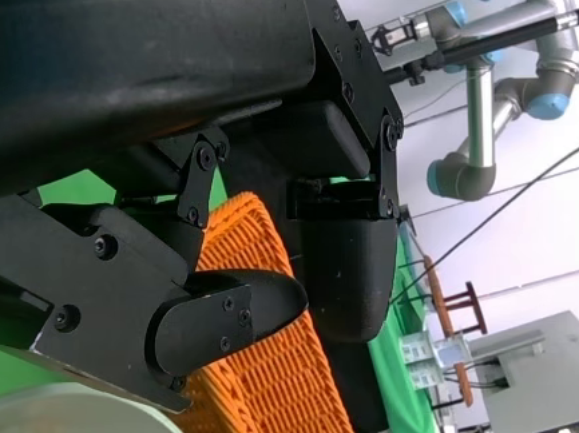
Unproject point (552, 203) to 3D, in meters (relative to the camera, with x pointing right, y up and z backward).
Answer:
(1.027, 0.050, -1.962)

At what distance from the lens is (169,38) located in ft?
0.261

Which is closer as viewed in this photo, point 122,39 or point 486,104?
point 122,39

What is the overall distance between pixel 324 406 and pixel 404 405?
1.717 feet

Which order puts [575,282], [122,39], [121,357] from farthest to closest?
[575,282] → [121,357] → [122,39]

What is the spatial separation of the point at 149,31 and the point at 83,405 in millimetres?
142

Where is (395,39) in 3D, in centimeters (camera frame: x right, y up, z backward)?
(29.0, 48.6, -141.7)

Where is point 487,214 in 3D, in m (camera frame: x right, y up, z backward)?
(0.801, 0.008, -2.059)

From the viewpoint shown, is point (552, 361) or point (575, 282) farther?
point (575, 282)

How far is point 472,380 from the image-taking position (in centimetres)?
148.2

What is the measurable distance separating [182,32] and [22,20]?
0.079ft

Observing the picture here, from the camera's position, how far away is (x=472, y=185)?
147.9cm

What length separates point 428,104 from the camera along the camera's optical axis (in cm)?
193.4

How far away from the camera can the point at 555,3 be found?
1.524 meters

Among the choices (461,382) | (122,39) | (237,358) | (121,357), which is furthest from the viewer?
(461,382)

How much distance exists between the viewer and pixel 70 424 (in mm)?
185

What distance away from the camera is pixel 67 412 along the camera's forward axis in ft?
0.574

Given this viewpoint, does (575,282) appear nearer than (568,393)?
No

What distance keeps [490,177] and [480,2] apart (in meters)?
0.647

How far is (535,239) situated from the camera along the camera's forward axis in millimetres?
1988

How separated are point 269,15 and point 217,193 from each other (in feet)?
1.566

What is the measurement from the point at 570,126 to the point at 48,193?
1999 mm

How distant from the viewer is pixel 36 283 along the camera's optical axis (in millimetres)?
90
